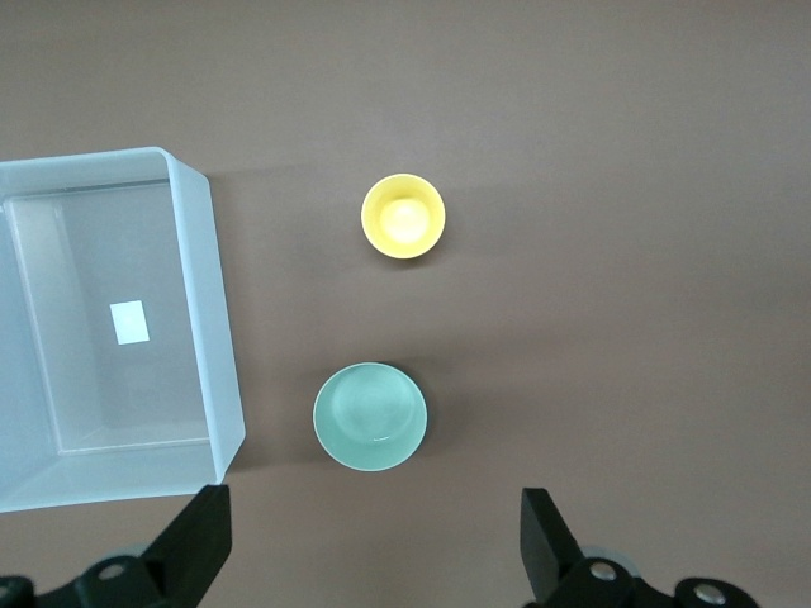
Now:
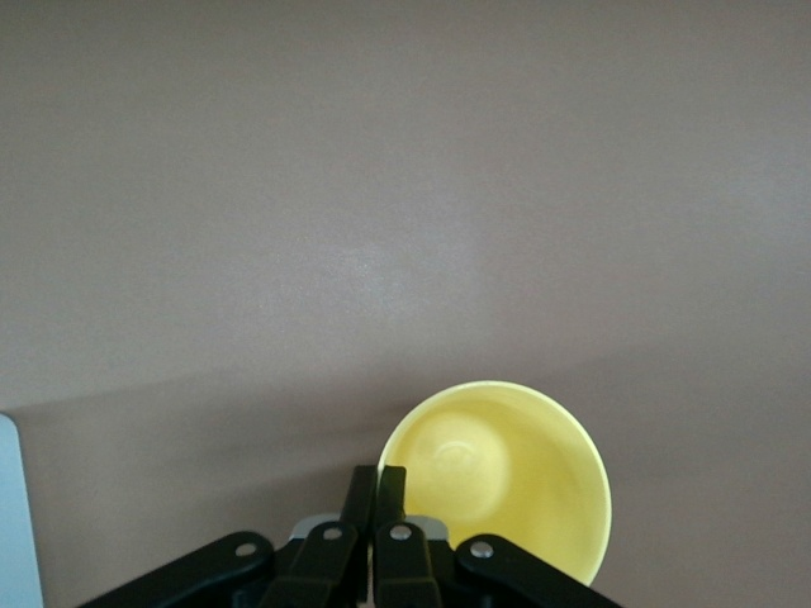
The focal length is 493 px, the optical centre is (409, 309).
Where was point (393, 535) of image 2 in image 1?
on the gripper
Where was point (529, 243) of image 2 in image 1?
[461, 111]
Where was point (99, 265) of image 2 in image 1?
[246, 106]
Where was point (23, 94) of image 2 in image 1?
out of view
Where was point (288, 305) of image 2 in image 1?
[336, 134]
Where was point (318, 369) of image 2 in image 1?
[349, 168]
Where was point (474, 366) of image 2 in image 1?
[426, 174]
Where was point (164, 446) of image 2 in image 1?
[273, 198]
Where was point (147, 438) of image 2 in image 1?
[266, 194]
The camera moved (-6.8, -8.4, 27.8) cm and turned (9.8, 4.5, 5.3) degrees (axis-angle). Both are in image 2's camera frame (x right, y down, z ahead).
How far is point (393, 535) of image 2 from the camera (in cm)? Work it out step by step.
Match in image 1: it moves with the camera, so can't triangulate
Depth by eye ≈ 11.6 cm
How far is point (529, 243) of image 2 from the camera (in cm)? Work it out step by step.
Match in image 1: (461, 111)
Lens distortion: small
Without the rotation = (461, 111) rotated by (-9.8, -4.5, -5.3) degrees = (407, 202)
Parallax in x = 407 - 529 = -122 px
Pixels from centre = 407 - 409 = -2 px
Depth = (focal length · move right - pixels from centre · move ahead) / parallax = (493 · (-6.8) - (-2) · 27.8) / (-122) = (-3352.4 - (-55.6)) / (-122) = -3296.8 / (-122) = 27.0 cm
